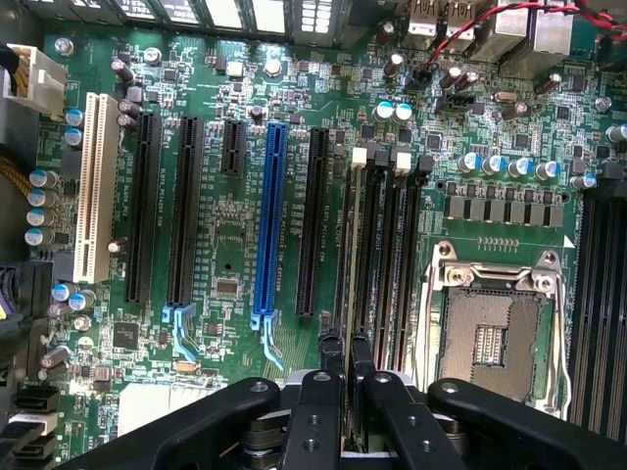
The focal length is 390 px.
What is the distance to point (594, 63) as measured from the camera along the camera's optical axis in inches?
7.78

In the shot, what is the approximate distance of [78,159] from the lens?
18.1 cm

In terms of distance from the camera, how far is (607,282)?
0.198m

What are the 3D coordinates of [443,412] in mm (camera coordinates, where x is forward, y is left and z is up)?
(101, -35, -46)

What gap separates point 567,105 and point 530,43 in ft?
0.165

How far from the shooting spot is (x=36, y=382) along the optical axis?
0.607 feet

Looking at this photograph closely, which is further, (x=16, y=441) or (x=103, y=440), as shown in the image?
(x=103, y=440)

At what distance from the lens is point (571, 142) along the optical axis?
0.198 meters

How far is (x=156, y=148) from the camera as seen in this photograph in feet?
0.600

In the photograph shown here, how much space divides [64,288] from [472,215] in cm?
19.9

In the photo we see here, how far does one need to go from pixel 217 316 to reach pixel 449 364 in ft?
0.391

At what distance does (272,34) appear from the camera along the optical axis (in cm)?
18.4

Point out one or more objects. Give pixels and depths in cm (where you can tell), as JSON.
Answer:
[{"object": "processor socket", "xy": [490, 338], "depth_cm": 19.6}, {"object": "ram", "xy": [352, 255]}]

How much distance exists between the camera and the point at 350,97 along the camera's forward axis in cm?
19.2

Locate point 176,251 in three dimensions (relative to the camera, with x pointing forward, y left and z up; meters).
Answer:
(0.183, 0.064, -0.006)

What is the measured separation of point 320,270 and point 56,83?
0.493 ft
